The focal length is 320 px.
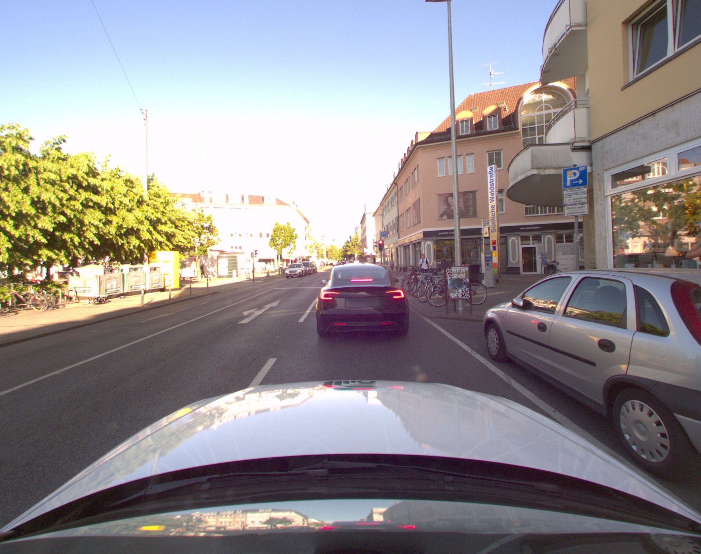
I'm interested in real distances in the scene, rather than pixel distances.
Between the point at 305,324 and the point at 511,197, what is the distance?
961 centimetres

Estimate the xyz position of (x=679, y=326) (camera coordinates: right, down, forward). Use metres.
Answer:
(2.24, 0.33, 2.25)

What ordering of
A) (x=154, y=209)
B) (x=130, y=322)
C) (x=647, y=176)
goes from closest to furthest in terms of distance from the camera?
(x=647, y=176)
(x=130, y=322)
(x=154, y=209)

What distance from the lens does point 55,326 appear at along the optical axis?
906 cm

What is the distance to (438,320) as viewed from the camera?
7.91 metres

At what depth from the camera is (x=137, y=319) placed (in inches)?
395

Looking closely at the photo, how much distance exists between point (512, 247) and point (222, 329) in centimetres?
2364

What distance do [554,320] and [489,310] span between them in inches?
66.7

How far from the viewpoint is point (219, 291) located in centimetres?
2016

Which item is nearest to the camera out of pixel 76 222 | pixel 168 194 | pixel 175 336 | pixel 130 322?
pixel 175 336

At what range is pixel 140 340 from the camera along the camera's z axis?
6694 millimetres

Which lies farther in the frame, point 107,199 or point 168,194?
point 168,194

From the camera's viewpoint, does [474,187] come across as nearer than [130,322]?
No

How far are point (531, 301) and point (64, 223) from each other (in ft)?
55.9

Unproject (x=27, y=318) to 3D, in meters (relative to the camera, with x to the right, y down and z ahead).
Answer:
(-10.40, 1.31, 10.23)

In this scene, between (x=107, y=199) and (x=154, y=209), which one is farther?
(x=154, y=209)

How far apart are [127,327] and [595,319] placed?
33.2ft

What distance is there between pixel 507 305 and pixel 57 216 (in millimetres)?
16341

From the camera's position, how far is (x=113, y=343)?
668 centimetres

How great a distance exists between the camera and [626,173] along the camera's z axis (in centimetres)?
816

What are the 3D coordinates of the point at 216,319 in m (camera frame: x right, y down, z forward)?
(-3.74, 1.16, 8.96)

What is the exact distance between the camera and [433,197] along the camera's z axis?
88.1 feet

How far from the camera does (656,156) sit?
22.4 ft
